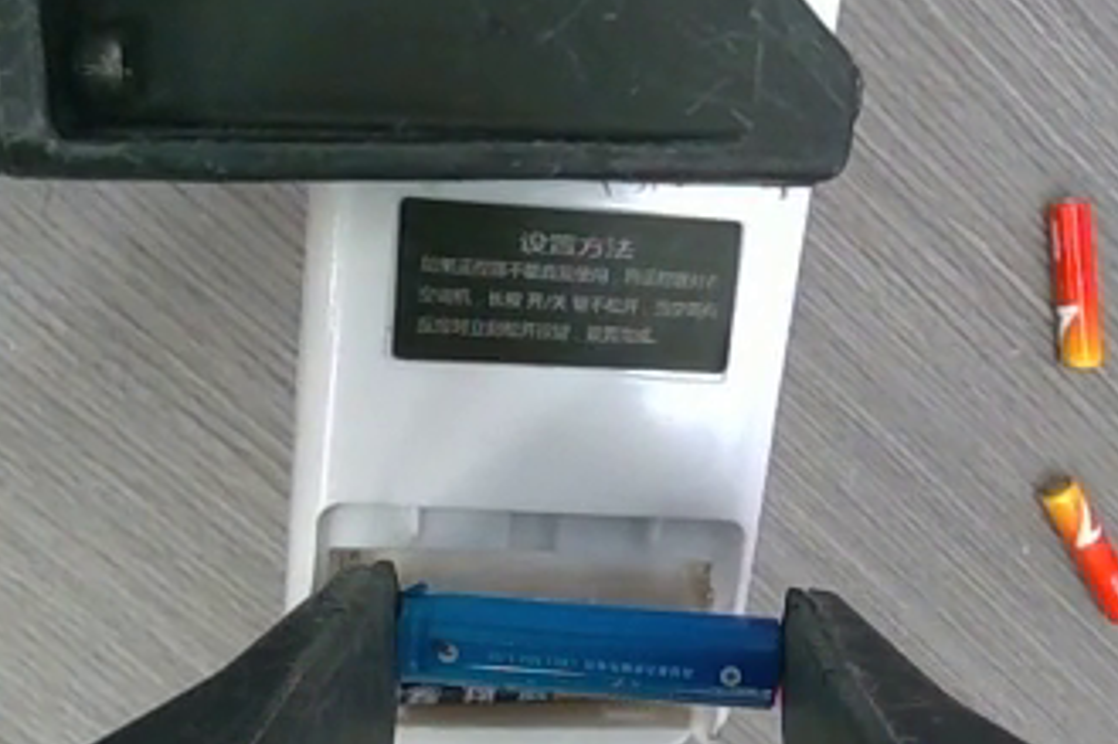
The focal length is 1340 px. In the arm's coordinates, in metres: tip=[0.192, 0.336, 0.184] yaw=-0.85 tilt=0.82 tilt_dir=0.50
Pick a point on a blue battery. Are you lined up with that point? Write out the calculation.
Blue battery: at (559, 650)
Going straight down, the gripper lands at: (588, 607)
Gap right in the picture ≈ -0.005 m
Gap up in the picture ≈ -0.002 m
Picture right, in the arm's axes = (cos(yaw), sin(yaw)) = (cos(-0.85), sin(-0.85)) = (0.660, -0.751)
Picture up, in the arm's axes = (-sin(yaw), cos(yaw)) = (0.751, 0.660)
Move = gap right × picture right + gap up × picture up = -0.005 × (0.660, -0.751) + (-0.002) × (0.751, 0.660) = (-0.005, 0.002) m
Target = tip + move = (0.192, 0.336) + (-0.005, 0.002) = (0.187, 0.338) m
Distance to move = √((-0.005)² + 0.002²) = 0.005 m
Lined up (within 0.02 m)? 0.005 < 0.02, so yes
